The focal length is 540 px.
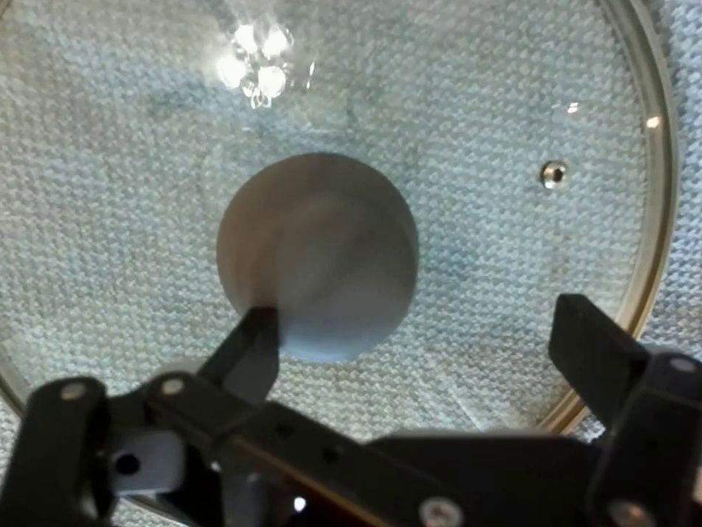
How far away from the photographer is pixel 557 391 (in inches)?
9.15

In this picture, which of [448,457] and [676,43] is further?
[676,43]

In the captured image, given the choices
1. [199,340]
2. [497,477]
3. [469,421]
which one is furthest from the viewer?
[469,421]

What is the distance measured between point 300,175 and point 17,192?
0.106 meters

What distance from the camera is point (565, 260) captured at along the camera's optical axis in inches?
8.48

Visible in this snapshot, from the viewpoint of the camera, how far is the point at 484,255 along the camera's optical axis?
8.27 inches

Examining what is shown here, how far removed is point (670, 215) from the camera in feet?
0.696

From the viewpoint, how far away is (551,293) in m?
0.219

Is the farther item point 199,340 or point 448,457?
point 199,340

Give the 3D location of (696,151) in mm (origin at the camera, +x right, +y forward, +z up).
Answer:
(127, 208, 41)

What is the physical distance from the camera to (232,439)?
9.5 cm

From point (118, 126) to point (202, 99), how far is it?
30 mm

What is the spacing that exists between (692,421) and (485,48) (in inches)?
5.37

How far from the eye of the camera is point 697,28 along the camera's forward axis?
0.637ft

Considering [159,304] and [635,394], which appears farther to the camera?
[159,304]

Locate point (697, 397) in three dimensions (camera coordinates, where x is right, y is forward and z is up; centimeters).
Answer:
(6.7, 11.0, -2.6)

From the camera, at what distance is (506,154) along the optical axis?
0.654ft

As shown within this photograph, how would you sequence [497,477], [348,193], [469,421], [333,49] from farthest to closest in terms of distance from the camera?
[469,421]
[333,49]
[348,193]
[497,477]

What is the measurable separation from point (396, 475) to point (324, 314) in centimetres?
7.7

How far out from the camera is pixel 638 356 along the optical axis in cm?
13.1

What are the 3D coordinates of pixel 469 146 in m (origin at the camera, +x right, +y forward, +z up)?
(0.042, 0.197, 0.042)

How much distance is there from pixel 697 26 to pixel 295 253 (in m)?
0.162
